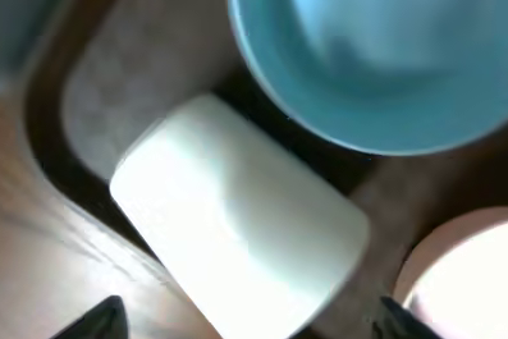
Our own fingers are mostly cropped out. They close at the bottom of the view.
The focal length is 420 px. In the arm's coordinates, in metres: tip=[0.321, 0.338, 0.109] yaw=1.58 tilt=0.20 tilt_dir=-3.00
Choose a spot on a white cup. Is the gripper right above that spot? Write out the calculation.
White cup: pixel (266, 273)
Spot straight below the gripper: (247, 265)
Error right in the picture ≈ 0.006 m
Error up in the picture ≈ -0.002 m
Picture right, in the arm's axes = (cos(yaw), sin(yaw)) = (cos(1.58), sin(1.58)) = (-0.009, 1.000)
Picture up, in the arm's axes = (-sin(yaw), cos(yaw)) = (-1.000, -0.009)
Move = error right × picture right + error up × picture up = 0.006 × (-0.009, 1.000) + (-0.002) × (-1.000, -0.009) = (0.002, 0.006) m
Target = tip + move = (0.321, 0.338) + (0.002, 0.006) = (0.323, 0.344) m
Length of the move = √(0.002² + 0.006²) = 0.006 m
Lined up (within 0.02 m)? 0.006 < 0.02, so yes
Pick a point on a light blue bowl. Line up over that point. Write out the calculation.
Light blue bowl: pixel (392, 115)
Spot straight below the gripper: (247, 265)
Error right in the picture ≈ 0.058 m
Error up in the picture ≈ 0.043 m
Picture right, in the arm's axes = (cos(yaw), sin(yaw)) = (cos(1.58), sin(1.58)) = (-0.009, 1.000)
Picture up, in the arm's axes = (-sin(yaw), cos(yaw)) = (-1.000, -0.009)
Move = error right × picture right + error up × picture up = 0.058 × (-0.009, 1.000) + 0.043 × (-1.000, -0.009) = (-0.044, 0.058) m
Target = tip + move = (0.321, 0.338) + (-0.044, 0.058) = (0.277, 0.396) m
Length of the move = √((-0.044)² + 0.058²) = 0.073 m
Lined up to begin with (within 0.02 m)? 0.073 ≥ 0.02, so no
